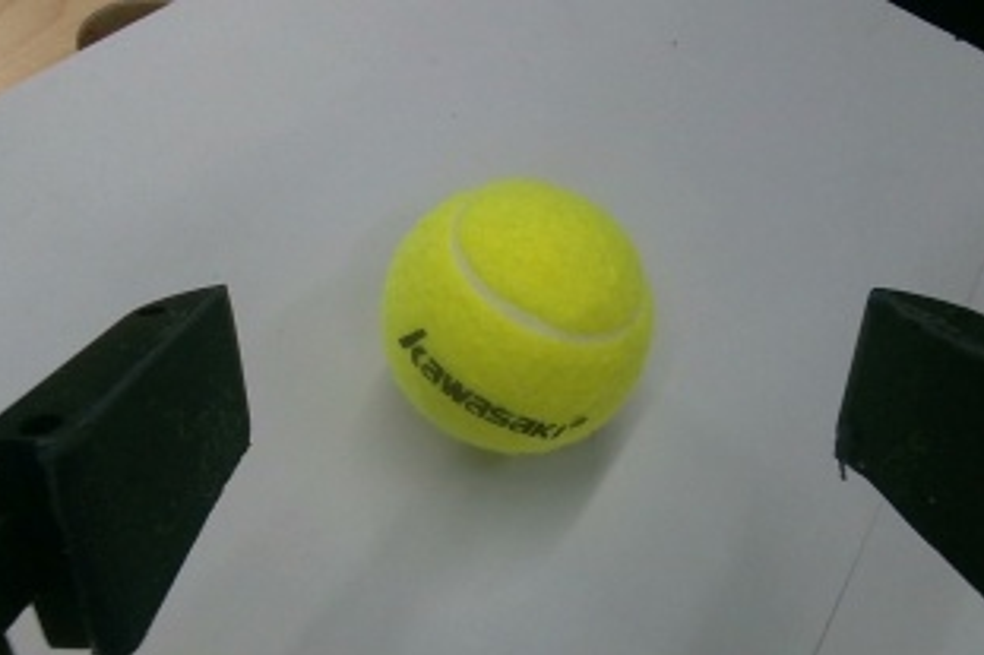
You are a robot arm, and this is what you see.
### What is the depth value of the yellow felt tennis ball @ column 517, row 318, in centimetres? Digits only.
13.9

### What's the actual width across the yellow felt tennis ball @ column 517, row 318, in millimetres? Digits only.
61

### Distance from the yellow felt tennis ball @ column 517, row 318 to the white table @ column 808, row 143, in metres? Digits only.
0.196

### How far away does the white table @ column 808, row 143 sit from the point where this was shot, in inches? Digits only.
10.7

